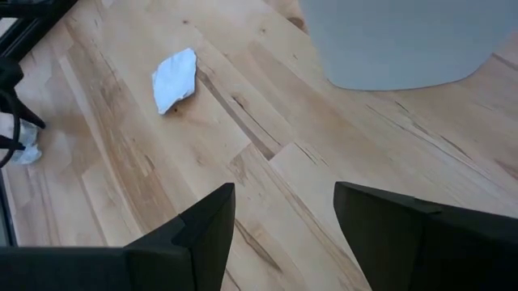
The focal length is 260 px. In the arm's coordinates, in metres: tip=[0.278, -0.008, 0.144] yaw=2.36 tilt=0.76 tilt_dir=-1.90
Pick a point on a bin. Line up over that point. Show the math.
Bin: pixel (396, 40)
Where the gripper would land: (333, 212)
Error right in the picture ~ 0.063 m
Error up in the picture ~ 0.114 m
Picture right, in the arm's axes = (cos(yaw), sin(yaw)) = (cos(2.36), sin(2.36)) = (-0.710, 0.704)
Picture up, in the arm's axes = (-sin(yaw), cos(yaw)) = (-0.704, -0.710)
Move = error right * picture right + error up * picture up = 0.063 * (-0.710, 0.704) + 0.114 * (-0.704, -0.710) = (-0.125, -0.037) m
Goal = tip + move = (0.278, -0.008) + (-0.125, -0.037) = (0.153, -0.045) m
Length of the move = sqrt((-0.125)**2 + (-0.037)**2) = 0.130 m
Already lined up (within 0.02 m)? 0.130 >= 0.02, so no
